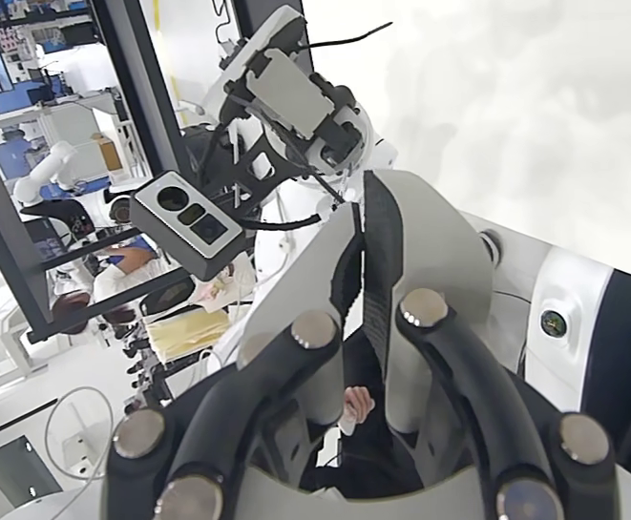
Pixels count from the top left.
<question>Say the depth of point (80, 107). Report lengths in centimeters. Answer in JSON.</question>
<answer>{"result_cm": 332.2}</answer>
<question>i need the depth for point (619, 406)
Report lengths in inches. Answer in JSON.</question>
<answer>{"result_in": 30.0}</answer>
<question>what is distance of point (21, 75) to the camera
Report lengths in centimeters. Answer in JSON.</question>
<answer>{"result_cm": 355.7}</answer>
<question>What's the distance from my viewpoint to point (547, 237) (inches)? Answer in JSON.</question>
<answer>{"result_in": 15.8}</answer>
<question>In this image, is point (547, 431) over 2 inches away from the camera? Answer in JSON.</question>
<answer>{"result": true}</answer>
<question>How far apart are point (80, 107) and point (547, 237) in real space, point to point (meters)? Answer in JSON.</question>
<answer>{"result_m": 3.627}</answer>
